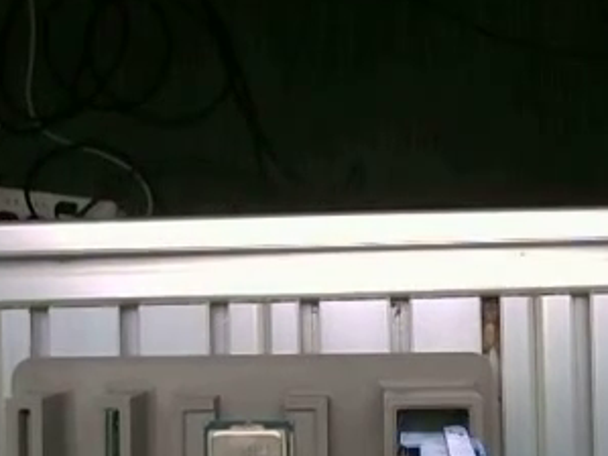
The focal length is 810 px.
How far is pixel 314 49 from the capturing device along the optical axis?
1.224 m

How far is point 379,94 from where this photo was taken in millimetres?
1208

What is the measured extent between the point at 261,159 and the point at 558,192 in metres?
0.443

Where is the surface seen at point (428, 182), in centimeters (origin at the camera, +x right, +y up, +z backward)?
(18.5, 6.7, -118.8)

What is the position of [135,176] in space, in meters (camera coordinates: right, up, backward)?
(-0.245, 0.074, -1.241)

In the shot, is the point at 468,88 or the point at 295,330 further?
the point at 468,88

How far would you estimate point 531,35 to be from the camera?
3.908 feet

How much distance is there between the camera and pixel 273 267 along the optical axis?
0.361m

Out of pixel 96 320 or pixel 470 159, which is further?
pixel 470 159

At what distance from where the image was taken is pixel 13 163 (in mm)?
1268

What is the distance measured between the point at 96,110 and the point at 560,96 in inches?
27.19

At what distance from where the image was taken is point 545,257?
34.8 centimetres

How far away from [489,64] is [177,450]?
0.976 meters

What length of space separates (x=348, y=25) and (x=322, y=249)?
3.012 feet

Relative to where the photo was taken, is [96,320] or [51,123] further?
[51,123]

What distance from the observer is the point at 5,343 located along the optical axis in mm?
370

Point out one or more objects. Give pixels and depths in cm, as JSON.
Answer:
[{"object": "grey holder", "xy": [348, 387], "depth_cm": 34.3}]

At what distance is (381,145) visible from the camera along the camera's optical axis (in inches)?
47.26
